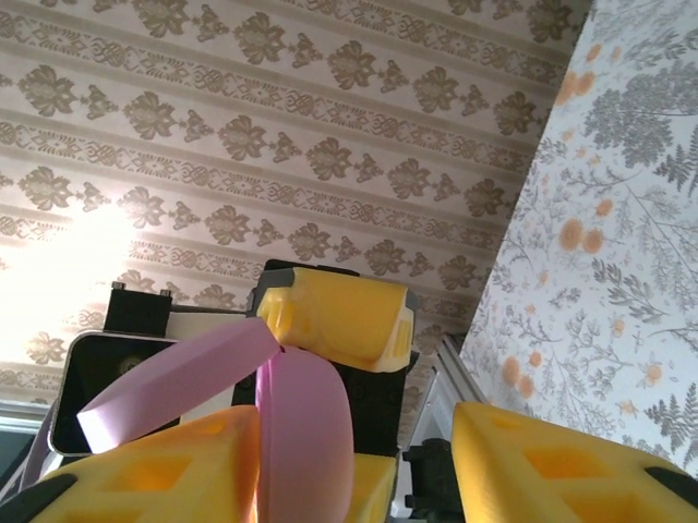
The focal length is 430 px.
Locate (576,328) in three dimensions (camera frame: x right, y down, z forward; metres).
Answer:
(0.256, 0.077, 0.484)

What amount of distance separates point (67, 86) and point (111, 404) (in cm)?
68.8

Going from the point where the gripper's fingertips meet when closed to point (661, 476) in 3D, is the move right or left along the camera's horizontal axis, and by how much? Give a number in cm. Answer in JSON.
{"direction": "right", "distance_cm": 4.3}

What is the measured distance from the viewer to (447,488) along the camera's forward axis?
1.538 feet

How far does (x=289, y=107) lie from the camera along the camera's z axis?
0.641m

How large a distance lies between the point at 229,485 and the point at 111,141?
68.3 centimetres

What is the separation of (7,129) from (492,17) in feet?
2.375

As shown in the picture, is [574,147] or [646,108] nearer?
[646,108]

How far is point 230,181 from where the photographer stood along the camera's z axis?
0.669 meters

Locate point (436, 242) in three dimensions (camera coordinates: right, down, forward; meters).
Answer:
(0.148, -0.033, 0.747)

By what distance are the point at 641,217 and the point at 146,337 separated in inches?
18.15

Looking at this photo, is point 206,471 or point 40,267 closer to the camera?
point 206,471

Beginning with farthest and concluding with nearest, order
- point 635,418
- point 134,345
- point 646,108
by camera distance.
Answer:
1. point 646,108
2. point 635,418
3. point 134,345

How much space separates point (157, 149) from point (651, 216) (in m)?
0.641

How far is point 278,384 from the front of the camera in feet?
0.274

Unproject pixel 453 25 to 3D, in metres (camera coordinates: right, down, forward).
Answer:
(0.150, -0.350, 0.626)

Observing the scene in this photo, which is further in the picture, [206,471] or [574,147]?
[574,147]

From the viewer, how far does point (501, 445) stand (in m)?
0.070

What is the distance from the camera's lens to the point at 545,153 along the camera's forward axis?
0.606 m

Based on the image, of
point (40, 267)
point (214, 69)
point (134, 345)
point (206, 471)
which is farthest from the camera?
point (40, 267)

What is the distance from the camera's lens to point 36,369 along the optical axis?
0.739 meters

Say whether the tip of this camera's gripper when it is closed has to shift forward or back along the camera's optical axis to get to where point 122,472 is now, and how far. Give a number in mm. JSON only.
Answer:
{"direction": "back", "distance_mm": 27}

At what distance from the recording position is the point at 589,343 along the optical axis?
460 millimetres

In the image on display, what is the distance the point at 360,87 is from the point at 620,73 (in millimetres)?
339

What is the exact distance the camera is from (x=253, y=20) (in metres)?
0.593

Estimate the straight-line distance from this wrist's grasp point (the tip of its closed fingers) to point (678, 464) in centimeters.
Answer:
38.9

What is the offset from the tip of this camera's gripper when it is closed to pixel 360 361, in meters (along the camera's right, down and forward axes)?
(0.001, -0.011, 0.012)
